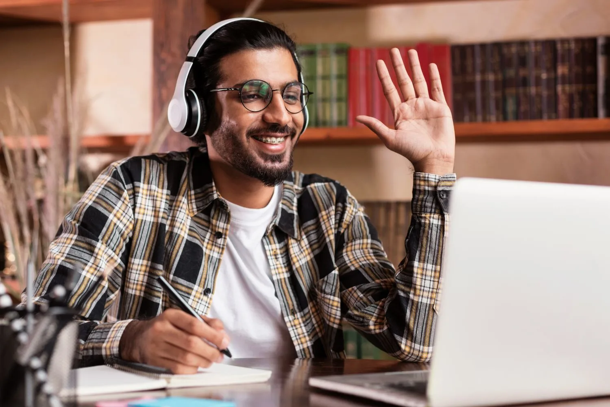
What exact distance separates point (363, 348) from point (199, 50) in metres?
1.20

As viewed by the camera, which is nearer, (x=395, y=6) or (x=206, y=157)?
(x=206, y=157)

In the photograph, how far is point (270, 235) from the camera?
1554 mm

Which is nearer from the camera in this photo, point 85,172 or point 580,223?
point 580,223

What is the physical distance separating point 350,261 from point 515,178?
47.0 inches

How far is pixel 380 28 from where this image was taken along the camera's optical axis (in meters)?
2.53

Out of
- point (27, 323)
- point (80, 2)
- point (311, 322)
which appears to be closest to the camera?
point (27, 323)

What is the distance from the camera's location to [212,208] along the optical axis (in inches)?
60.9

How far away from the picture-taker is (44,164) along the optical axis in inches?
100

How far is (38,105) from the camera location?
9.09 feet

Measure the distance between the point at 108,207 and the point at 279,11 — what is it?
1425mm

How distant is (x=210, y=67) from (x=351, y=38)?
1059mm

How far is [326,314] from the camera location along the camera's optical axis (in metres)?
1.49

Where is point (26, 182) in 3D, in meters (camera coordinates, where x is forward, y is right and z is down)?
(2.44, -1.00, -0.08)

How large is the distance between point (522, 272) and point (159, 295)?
0.94m

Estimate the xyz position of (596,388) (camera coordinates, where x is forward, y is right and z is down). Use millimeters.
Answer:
(799, 344, 219)

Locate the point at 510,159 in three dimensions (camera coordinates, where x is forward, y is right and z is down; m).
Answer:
(2.48, 0.75, -0.16)

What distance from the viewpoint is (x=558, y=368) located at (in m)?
0.75

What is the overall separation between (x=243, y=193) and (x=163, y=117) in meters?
0.74

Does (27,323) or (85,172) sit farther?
(85,172)

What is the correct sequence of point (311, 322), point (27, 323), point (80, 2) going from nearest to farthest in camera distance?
point (27, 323) → point (311, 322) → point (80, 2)

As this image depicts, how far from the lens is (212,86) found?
1.60 meters

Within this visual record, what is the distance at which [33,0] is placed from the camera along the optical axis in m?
2.44
